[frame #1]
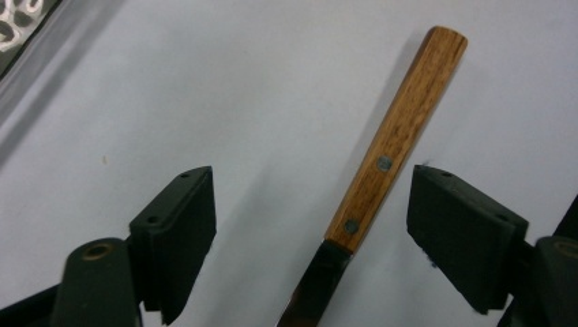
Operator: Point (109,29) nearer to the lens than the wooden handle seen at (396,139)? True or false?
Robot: false
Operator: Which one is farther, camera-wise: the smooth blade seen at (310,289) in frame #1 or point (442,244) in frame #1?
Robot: the smooth blade seen at (310,289) in frame #1
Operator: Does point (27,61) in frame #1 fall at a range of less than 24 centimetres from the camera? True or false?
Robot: true
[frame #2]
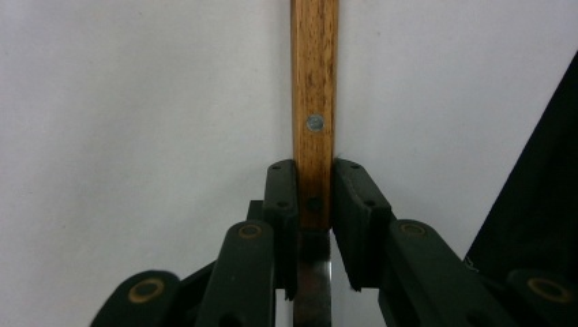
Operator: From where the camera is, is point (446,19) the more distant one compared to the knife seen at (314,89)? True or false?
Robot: true
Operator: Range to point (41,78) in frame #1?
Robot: about 14.1 centimetres
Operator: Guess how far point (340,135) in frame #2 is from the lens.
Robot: about 11.1 centimetres
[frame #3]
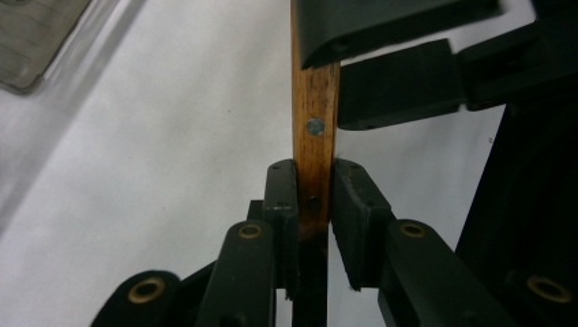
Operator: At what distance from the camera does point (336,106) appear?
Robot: about 8.7 centimetres
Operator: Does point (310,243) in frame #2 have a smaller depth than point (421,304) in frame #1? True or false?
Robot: true
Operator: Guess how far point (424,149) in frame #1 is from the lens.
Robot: about 12.6 centimetres
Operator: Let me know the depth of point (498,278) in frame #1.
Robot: about 6.3 centimetres
